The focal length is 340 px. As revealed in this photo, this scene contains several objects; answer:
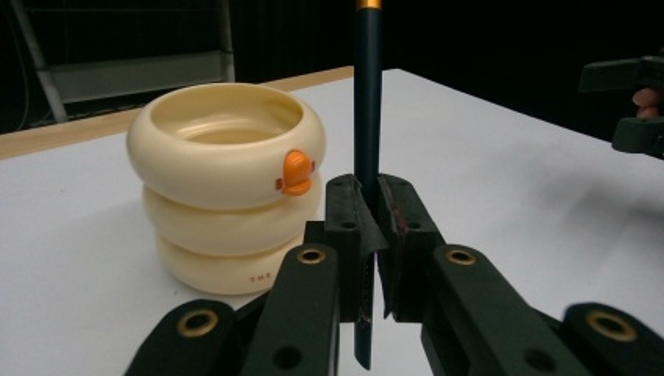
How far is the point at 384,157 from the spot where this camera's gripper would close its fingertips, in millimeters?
248

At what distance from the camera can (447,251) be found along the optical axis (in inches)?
2.89

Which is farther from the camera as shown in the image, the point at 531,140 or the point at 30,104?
the point at 30,104

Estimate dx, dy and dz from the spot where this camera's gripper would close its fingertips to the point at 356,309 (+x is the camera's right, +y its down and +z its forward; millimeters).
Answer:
(-5, 22, -33)

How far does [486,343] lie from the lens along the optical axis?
0.163 feet

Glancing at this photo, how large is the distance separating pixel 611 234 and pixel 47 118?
175.6 cm

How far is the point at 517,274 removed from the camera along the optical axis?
0.777 ft

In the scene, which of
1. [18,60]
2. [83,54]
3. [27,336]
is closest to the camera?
[27,336]

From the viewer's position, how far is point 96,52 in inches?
51.62

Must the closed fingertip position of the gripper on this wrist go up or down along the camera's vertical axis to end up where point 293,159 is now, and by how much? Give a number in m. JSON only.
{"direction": "up", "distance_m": 0.020}

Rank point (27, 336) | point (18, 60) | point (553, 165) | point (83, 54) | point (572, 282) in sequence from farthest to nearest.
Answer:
point (83, 54) > point (18, 60) > point (553, 165) > point (572, 282) > point (27, 336)

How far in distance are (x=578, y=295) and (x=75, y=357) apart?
0.298m

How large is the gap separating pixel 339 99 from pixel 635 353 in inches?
17.55

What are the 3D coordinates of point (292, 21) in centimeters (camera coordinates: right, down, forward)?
(-24.3, -105.2, 213.6)

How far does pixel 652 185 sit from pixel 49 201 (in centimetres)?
56.1

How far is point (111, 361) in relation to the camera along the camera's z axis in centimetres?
16.3

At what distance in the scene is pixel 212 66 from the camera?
1.629 meters

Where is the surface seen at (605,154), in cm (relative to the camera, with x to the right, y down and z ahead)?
(33.6, -4.1, 41.1)

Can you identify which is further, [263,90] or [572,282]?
[572,282]

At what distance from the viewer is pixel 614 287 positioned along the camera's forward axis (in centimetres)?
23.5

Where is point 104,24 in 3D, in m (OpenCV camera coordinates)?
(-0.867, -0.625, 1.287)

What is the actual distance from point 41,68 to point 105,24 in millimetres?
276

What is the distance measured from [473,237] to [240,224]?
0.611ft

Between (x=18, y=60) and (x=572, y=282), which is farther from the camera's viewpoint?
(x=18, y=60)

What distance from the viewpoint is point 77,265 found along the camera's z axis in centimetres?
20.7

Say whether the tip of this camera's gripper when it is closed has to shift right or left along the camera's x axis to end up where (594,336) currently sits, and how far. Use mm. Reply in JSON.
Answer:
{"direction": "right", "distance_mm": 31}

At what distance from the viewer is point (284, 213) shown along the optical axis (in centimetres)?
17.2
